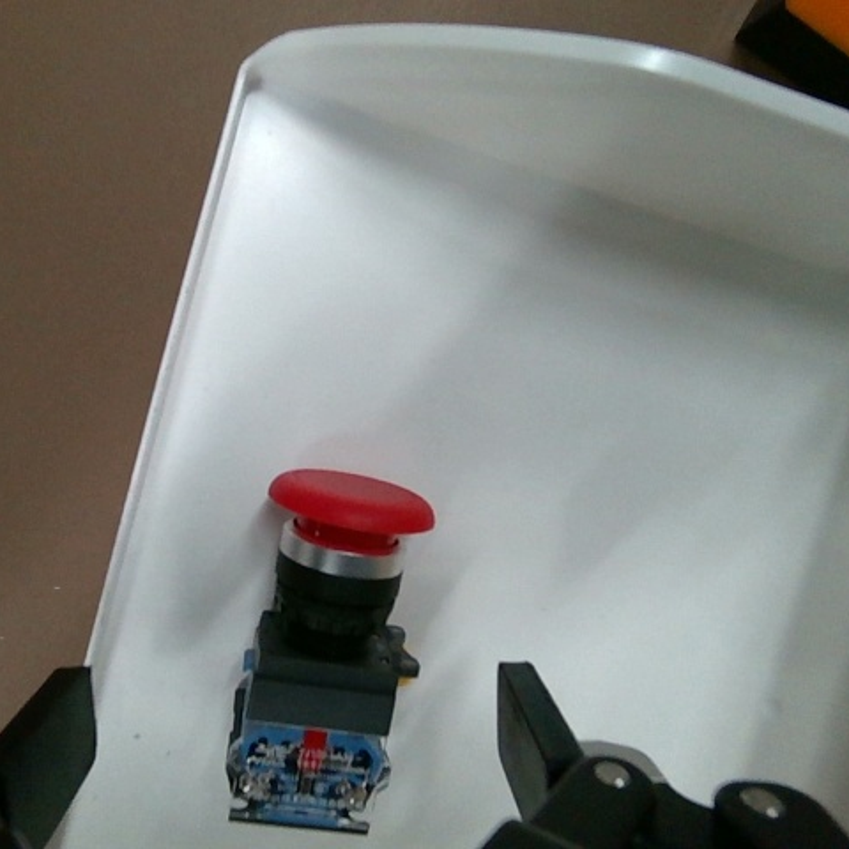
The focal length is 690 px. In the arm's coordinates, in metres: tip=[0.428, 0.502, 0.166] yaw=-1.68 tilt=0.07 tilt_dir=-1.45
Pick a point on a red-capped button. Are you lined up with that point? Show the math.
Red-capped button: at (331, 602)
Where the gripper would land: (295, 676)
Offset right in the image ≈ 0.008 m
Offset up in the image ≈ 0.022 m
Image right, in the arm's axes = (cos(yaw), sin(yaw)) = (cos(-1.68), sin(-1.68)) = (-0.109, -0.994)
Image up, in the arm's axes = (-sin(yaw), cos(yaw)) = (0.994, -0.109)
Move = offset right * image right + offset up * image up = 0.008 * (-0.109, -0.994) + 0.022 * (0.994, -0.109) = (0.021, -0.010) m
Target = tip + move = (0.428, 0.502) + (0.021, -0.010) = (0.449, 0.492) m
Distance to move = sqrt(0.021^2 + (-0.010)^2) = 0.023 m
Lined up (within 0.02 m)? 0.023 >= 0.02, so no
